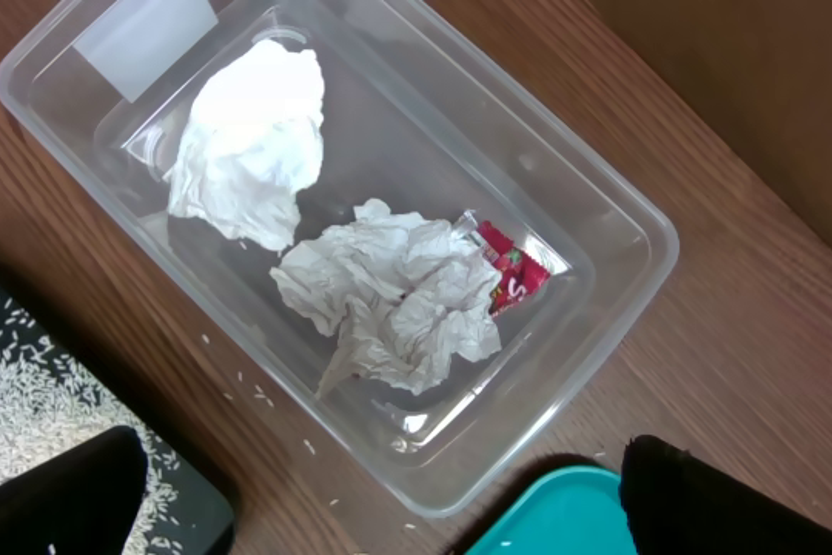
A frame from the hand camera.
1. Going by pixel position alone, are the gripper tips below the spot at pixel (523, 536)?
No.
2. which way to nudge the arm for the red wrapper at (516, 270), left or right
Right, no doubt.
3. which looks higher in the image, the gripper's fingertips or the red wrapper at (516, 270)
In the image, the red wrapper at (516, 270) appears higher than the gripper's fingertips.
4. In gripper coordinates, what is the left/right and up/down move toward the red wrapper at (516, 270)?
Move 8 centimeters to the right and 6 centimeters down.
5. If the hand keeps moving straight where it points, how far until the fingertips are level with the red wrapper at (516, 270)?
That'd be 20 centimeters.
